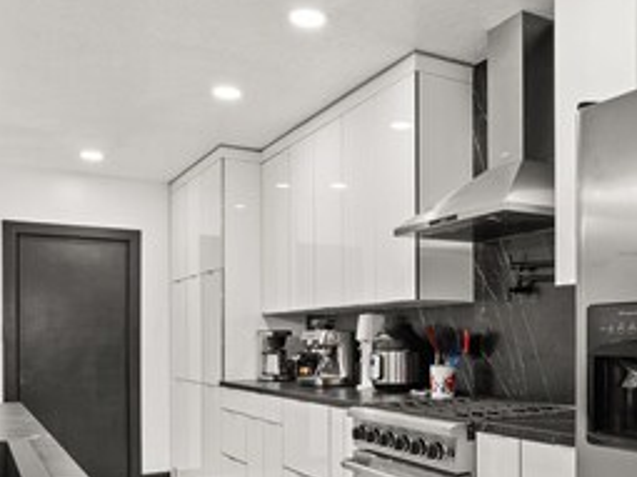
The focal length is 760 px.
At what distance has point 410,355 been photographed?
3763 mm

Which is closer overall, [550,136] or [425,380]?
[550,136]

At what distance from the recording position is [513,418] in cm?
236

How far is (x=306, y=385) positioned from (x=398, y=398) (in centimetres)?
108

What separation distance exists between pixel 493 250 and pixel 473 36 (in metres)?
0.92

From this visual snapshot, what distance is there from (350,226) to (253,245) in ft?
4.58

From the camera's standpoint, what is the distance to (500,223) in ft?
9.86

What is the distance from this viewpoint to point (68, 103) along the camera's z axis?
4.44 metres

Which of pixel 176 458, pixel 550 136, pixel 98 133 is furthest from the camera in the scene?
pixel 176 458

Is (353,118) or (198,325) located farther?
(198,325)

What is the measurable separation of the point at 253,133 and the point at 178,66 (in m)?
1.15

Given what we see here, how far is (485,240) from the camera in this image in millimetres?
3419

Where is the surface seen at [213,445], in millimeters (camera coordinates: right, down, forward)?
(-688, 1392, 5075)

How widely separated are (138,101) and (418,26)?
1791 millimetres

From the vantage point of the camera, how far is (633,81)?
2.29 metres

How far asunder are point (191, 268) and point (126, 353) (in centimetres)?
96

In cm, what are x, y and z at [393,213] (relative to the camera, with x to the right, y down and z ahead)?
(36, -11, 355)

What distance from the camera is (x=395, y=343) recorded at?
3.75 metres

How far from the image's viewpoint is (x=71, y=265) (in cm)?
605

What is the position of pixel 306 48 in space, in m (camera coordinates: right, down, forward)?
(-0.03, -0.82, 3.54)

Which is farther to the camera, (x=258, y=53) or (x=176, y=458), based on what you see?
(x=176, y=458)

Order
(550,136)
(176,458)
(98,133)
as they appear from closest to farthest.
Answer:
(550,136), (98,133), (176,458)

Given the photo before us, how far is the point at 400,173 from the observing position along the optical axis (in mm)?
3514
